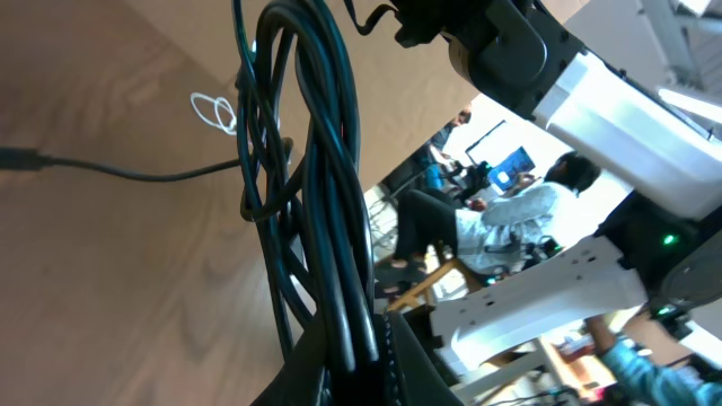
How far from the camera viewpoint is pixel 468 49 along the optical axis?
8.72 inches

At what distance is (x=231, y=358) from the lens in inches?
15.18

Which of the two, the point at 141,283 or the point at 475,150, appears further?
the point at 475,150

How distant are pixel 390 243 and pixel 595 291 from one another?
246.8cm

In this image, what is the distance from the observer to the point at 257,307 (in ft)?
1.51

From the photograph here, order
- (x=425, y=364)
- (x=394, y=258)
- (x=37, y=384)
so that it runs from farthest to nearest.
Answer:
(x=394, y=258) > (x=37, y=384) > (x=425, y=364)

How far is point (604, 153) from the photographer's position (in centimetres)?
26.9

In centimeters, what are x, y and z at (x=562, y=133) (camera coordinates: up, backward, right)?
(4.9, -25.8, 14.0)

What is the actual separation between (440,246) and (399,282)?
31.2cm

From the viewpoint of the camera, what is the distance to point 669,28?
2995 mm

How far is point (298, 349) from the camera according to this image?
72 millimetres

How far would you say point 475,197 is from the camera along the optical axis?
8.054ft

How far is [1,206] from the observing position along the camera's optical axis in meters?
0.31

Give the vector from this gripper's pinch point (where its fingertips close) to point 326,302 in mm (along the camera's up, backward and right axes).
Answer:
(14, 23, -6)

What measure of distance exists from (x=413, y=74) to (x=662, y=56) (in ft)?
12.29

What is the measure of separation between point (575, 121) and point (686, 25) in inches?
148.67

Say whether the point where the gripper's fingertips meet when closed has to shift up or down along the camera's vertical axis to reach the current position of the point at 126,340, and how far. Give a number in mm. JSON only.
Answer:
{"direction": "down", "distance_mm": 86}

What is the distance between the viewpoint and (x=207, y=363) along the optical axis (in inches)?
14.20

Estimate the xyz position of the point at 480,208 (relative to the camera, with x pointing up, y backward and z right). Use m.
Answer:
(-0.032, -2.356, 0.746)

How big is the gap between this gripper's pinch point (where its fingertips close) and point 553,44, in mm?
222

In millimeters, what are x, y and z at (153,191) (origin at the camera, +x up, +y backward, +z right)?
(15, -448, -258)

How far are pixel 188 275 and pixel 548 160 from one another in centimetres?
299.3

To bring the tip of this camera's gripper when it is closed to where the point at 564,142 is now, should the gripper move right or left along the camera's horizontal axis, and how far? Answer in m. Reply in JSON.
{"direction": "right", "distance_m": 0.147}

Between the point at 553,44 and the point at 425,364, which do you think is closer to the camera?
the point at 425,364

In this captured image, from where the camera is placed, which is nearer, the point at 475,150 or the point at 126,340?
the point at 126,340

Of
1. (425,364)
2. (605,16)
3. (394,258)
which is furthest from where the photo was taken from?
(605,16)

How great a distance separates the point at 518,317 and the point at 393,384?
0.34 m
